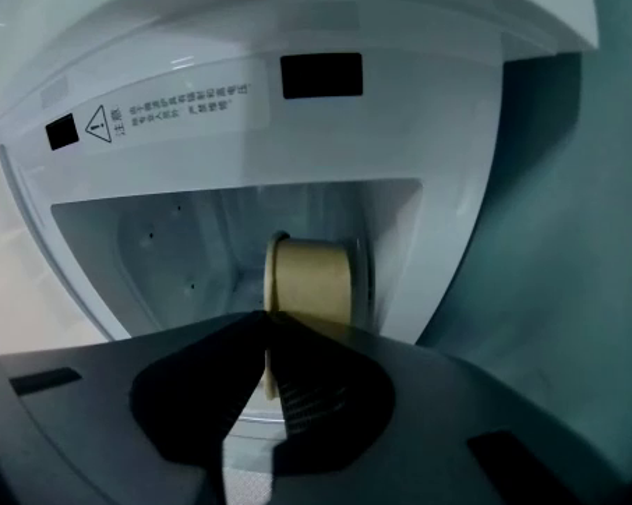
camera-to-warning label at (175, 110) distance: 4.5 centimetres
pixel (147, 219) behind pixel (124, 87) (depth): 11.7 centimetres
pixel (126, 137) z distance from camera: 4.6 centimetres
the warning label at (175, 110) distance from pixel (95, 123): 3.6 centimetres
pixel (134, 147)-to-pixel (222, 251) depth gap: 31.5 centimetres
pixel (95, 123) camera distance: 4.0 centimetres
